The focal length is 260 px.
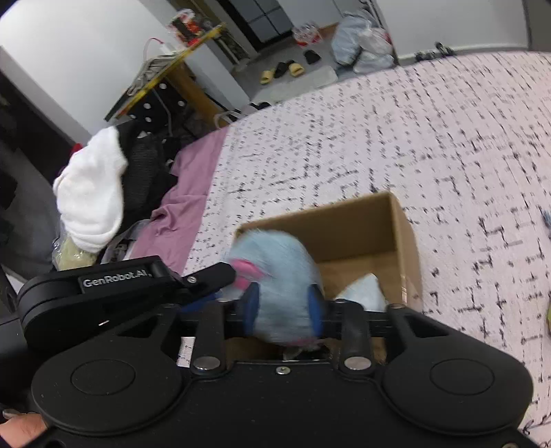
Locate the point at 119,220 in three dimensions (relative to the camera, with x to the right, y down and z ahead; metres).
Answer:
(-0.440, -0.020, 0.594)

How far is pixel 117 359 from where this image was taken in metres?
0.049

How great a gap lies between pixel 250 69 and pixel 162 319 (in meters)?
2.960

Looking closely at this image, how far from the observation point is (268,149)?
506 millimetres

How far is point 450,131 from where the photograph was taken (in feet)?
0.971

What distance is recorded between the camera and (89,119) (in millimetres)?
1137

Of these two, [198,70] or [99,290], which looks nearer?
[99,290]

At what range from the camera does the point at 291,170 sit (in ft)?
1.395

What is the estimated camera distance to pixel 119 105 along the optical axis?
3.931 ft

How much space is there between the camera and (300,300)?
0.138 meters

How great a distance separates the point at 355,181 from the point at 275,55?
263.6cm

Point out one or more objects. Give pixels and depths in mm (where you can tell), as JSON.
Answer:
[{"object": "orange-and-green toy", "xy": [548, 321]}, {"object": "box", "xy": [362, 221], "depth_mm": 212}]

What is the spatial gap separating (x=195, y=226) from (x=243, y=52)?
10.109ft

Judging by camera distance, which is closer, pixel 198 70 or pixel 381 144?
pixel 381 144

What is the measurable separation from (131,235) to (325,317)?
0.707 meters

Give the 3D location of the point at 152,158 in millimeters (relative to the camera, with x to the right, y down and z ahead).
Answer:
(-375, -199, 655)

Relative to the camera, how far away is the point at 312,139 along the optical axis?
444mm
